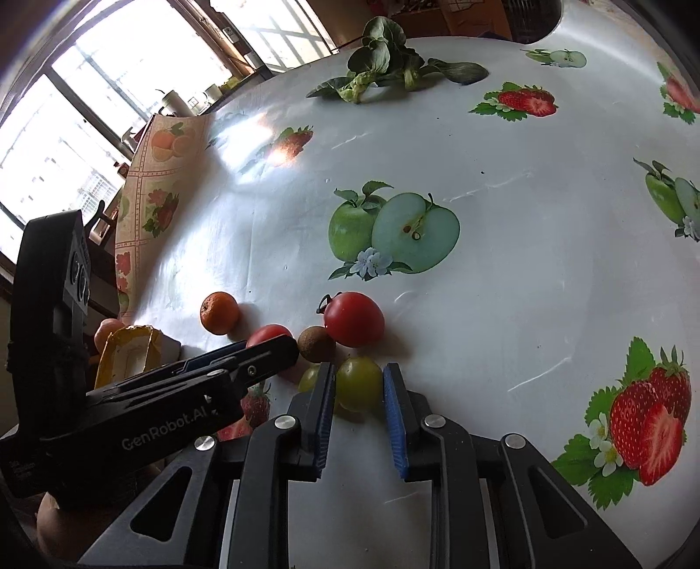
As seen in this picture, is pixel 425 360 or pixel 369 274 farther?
pixel 369 274

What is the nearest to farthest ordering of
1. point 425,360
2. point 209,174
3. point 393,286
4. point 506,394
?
point 506,394 → point 425,360 → point 393,286 → point 209,174

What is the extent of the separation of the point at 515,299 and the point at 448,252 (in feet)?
0.160

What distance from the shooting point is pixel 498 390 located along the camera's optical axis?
0.108 meters

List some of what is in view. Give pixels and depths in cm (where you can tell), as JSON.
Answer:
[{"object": "stemmed red tomato", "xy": [354, 318], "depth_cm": 13.6}, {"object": "green grape", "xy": [359, 384], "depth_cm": 12.0}, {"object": "peach-coloured fruit", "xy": [107, 330]}, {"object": "brown round fruit", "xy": [315, 344], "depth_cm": 14.8}]

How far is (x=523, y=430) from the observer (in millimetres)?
93

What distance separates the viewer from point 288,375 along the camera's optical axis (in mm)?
166

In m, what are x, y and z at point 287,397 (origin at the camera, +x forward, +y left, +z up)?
(0.159, 0.044, -0.061)

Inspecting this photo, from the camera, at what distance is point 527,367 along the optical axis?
106 mm

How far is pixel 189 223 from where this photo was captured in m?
0.302

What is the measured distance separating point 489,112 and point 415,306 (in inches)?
7.54

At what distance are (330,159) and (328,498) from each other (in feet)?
0.841

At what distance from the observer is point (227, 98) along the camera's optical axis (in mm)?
1059

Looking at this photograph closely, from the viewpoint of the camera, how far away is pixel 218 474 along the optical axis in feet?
0.197

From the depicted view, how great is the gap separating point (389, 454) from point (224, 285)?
0.204 m

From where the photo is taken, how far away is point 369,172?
0.197 m

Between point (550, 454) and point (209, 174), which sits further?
point (209, 174)

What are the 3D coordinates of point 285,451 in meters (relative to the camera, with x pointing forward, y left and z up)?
(0.071, 0.022, -0.045)
